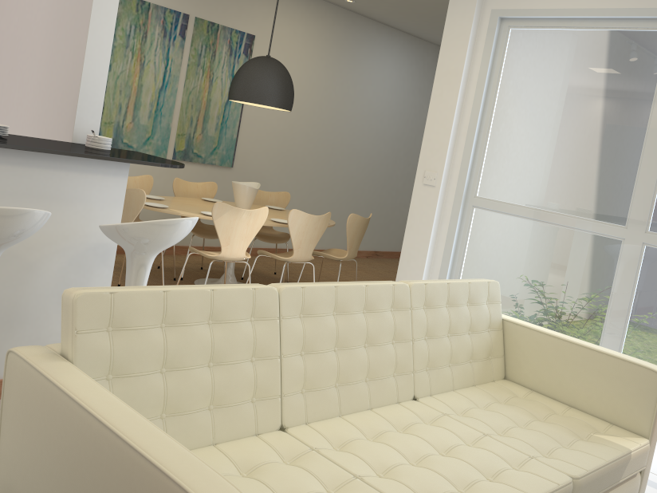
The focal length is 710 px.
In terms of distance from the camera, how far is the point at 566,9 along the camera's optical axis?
16.3 feet

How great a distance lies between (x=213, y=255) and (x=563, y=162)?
105 inches

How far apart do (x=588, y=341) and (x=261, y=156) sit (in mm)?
4556

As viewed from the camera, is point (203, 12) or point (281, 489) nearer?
point (281, 489)

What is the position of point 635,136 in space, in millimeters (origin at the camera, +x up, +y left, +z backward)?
(737, -2039, -4717)

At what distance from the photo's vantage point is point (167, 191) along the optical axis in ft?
24.4

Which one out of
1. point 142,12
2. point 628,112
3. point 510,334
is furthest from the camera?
point 142,12

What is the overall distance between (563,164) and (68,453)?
13.8 ft

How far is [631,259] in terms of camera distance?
15.5 feet

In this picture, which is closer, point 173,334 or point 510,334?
point 173,334

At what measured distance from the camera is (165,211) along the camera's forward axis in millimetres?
5568

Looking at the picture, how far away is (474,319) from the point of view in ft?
11.4

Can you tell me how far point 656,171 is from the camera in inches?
182

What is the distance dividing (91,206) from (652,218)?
3.48 meters

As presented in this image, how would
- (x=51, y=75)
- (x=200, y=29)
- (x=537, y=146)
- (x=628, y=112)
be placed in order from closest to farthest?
(x=51, y=75), (x=628, y=112), (x=537, y=146), (x=200, y=29)

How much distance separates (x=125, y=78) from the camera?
6.76 meters

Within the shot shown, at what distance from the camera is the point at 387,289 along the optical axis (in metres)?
2.98

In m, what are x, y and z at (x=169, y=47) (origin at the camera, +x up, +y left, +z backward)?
(2.02, 1.62, -7.03)

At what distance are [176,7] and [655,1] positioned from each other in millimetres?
4476

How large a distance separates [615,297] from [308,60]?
4.99 meters

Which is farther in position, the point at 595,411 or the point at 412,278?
the point at 412,278

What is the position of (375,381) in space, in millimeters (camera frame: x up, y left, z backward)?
(-544, -187, -2892)

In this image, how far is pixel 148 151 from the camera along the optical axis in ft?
23.4
